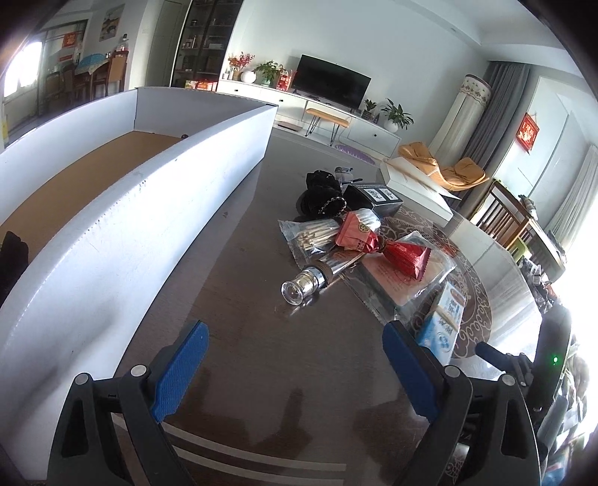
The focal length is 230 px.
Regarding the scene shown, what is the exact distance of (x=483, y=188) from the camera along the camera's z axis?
1.744m

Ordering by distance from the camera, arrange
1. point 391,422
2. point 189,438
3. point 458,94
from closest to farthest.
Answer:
point 189,438 < point 391,422 < point 458,94

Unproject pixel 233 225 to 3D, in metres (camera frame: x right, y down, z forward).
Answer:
(-0.066, -0.038, 0.250)

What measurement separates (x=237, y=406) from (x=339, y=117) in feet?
9.370

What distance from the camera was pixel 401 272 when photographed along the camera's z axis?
0.264 meters

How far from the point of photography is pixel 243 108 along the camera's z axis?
29.8 cm

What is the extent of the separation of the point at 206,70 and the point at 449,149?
317.6cm

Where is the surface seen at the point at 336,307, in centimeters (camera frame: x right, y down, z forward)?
(4.2, 4.6, 21.6)

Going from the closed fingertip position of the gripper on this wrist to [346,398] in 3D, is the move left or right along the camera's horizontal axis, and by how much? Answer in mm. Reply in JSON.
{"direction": "right", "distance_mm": 43}

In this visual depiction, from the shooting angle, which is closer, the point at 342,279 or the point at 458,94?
the point at 342,279

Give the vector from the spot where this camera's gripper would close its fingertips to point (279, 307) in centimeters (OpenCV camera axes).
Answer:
(-1.2, 0.7, 6.7)

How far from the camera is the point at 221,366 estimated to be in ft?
0.484

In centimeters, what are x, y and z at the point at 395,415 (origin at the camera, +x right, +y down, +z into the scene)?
(8.9, 13.6, 15.2)

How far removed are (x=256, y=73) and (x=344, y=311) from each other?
3079mm

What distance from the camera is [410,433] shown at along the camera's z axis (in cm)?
14.0

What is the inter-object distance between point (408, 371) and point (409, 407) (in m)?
0.135

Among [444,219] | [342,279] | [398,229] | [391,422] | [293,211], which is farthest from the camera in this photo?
[444,219]

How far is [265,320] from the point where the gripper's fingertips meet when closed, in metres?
0.061

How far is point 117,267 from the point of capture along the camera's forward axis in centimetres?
9.9

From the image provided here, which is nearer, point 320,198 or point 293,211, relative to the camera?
point 320,198

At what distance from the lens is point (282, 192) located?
32.7 centimetres

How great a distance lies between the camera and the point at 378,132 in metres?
2.336

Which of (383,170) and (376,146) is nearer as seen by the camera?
(383,170)

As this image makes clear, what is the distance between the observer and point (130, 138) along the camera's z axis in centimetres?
30.6

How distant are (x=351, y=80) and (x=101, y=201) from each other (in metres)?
2.979

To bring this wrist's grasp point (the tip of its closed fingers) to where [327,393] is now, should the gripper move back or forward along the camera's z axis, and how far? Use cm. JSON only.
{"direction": "forward", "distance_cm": 2.5}

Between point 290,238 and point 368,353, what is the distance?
0.448 feet
